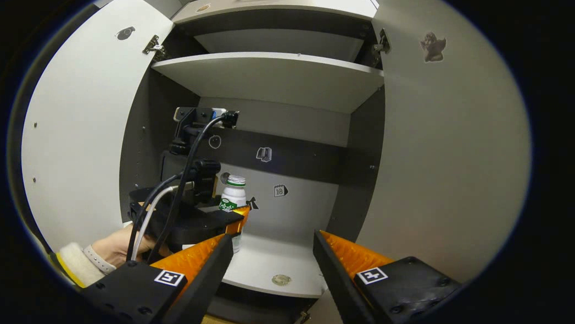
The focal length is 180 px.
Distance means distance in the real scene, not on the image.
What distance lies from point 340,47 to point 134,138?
575 millimetres

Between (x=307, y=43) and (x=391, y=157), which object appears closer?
(x=391, y=157)

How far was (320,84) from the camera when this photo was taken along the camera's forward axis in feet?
1.037

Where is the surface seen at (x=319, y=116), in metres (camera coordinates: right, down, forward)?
(0.093, -0.143, 0.472)

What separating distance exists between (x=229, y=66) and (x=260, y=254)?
47.4 cm

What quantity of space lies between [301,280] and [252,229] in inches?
9.90

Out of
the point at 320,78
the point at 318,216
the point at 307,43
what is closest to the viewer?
the point at 320,78

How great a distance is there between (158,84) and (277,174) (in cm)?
42.4

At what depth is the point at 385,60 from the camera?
19.3 cm

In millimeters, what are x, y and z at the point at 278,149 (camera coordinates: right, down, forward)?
(-25, -40, 480)

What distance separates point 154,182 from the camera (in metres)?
0.366

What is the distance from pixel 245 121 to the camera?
0.482 m

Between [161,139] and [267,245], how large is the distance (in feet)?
1.409

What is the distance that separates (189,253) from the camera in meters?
0.094

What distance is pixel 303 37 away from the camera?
0.339 m

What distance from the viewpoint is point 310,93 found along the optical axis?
371mm

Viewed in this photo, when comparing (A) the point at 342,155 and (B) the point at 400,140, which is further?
(A) the point at 342,155

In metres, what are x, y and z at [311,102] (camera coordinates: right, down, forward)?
(0.067, -0.176, 0.433)

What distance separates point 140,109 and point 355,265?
18.19 inches

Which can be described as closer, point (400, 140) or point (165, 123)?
point (400, 140)

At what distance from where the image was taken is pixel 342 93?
0.336 metres

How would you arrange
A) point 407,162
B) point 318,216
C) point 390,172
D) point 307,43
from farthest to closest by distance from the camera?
point 318,216 → point 307,43 → point 390,172 → point 407,162

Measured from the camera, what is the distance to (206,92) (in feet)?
1.460
